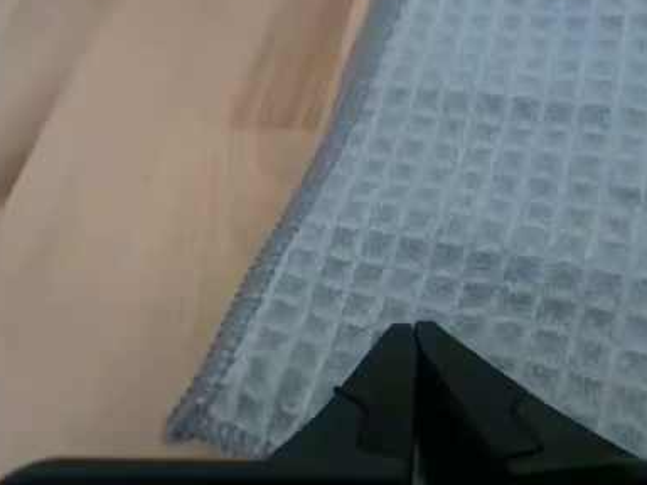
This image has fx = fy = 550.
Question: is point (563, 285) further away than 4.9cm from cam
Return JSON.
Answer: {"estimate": true}

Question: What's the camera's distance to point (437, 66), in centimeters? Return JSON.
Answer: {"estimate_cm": 13.6}

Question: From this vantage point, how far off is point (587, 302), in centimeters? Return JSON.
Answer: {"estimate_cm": 10.3}

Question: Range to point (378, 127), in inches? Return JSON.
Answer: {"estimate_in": 5.3}

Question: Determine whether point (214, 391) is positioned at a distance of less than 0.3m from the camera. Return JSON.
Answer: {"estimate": true}

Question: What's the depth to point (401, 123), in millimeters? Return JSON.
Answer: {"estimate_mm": 132}

